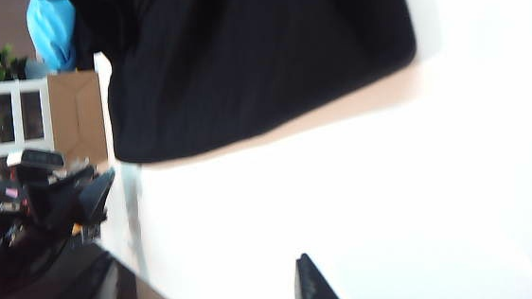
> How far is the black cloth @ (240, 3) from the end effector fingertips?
I'd put it at 0.147 meters.
